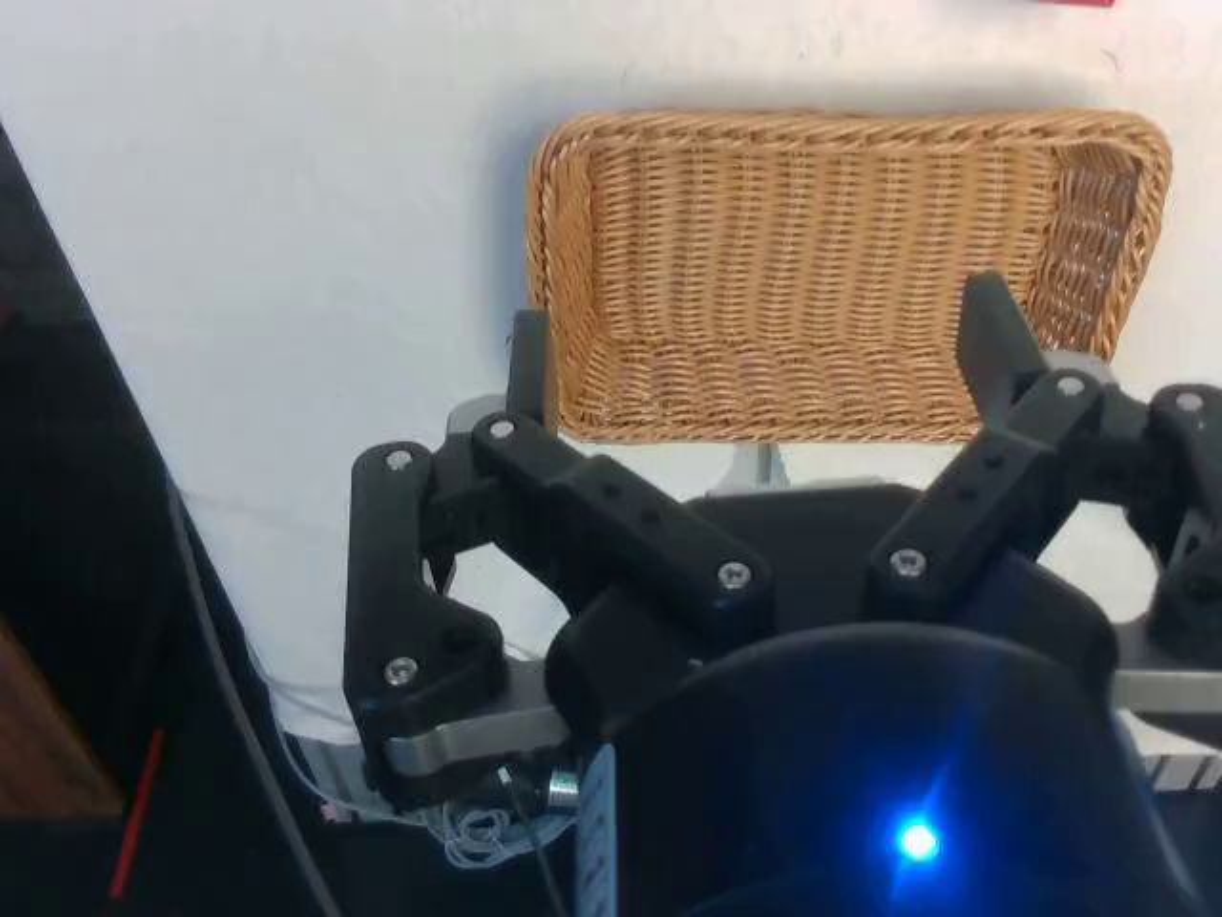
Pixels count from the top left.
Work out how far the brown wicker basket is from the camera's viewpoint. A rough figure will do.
~62 centimeters
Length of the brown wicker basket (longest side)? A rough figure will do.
~30 centimeters
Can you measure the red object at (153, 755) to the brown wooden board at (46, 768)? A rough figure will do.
~11 centimeters
